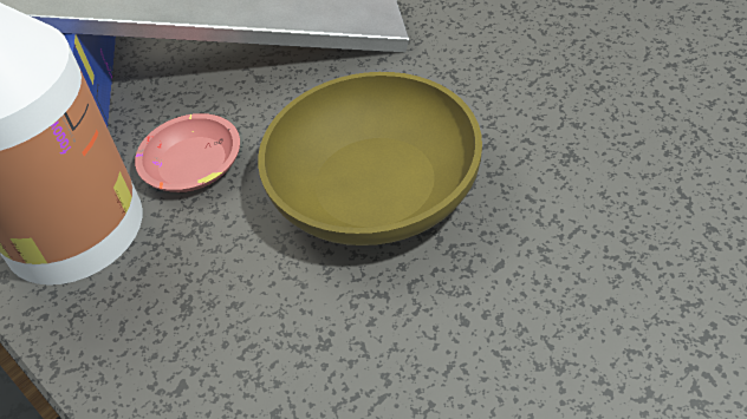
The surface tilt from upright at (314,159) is 63 degrees.
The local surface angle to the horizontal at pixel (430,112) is 50 degrees.
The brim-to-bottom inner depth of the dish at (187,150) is 0.008 m.
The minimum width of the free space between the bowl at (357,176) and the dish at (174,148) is 0.020 m.
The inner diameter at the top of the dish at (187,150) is 0.044 m.
